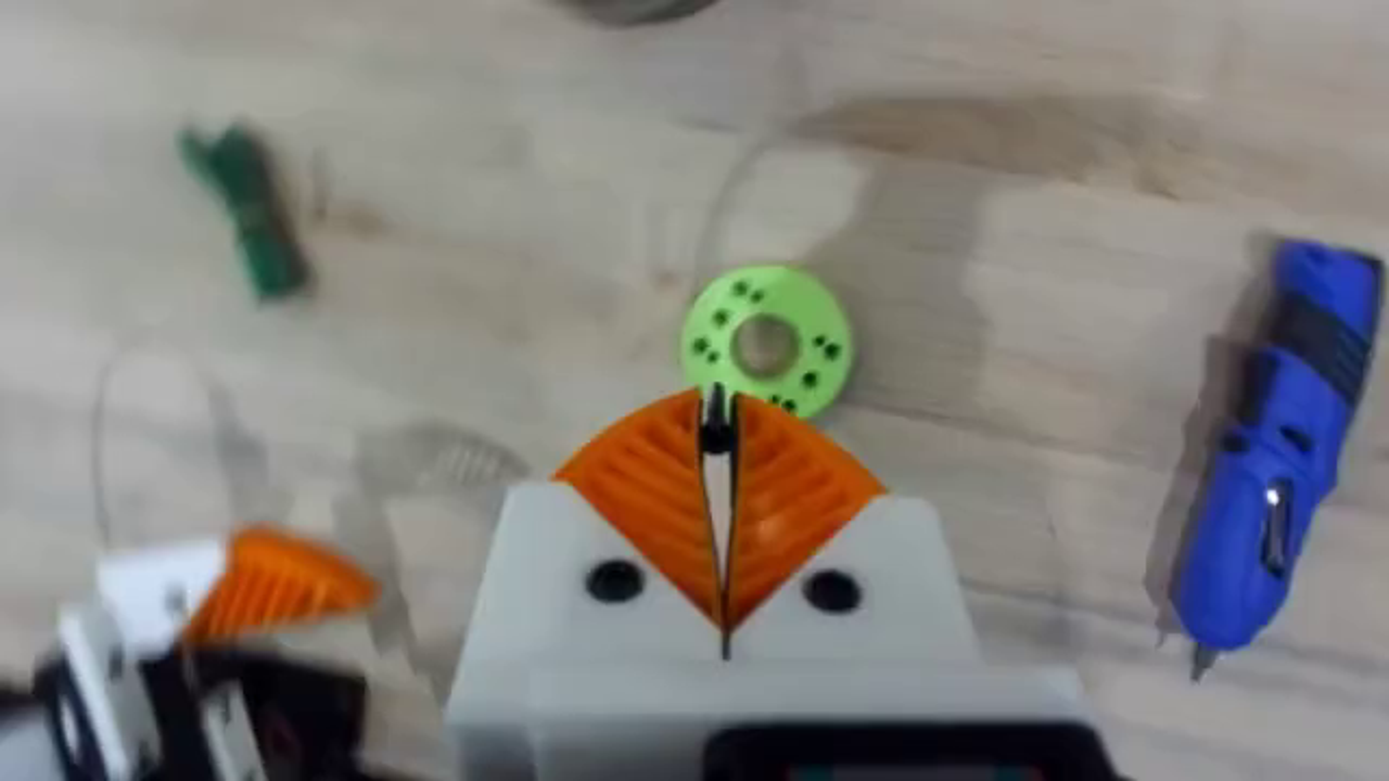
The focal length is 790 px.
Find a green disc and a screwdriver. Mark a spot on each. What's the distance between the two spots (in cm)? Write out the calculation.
Green disc: pixel (765, 335), depth ≈ 43.5 cm
Screwdriver: pixel (1270, 476), depth ≈ 38.7 cm
Gap across the image ≈ 25.3 cm
Depth gap = 43.5 - 38.7 = 4.8 cm
Distance = sqrt(gap across the image^2 + depth gap^2) = sqrt(25.3^2 + 4.8^2) = 25.8 cm
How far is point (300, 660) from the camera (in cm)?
49.5
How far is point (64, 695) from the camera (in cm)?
29.6
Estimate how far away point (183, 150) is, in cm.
42.0
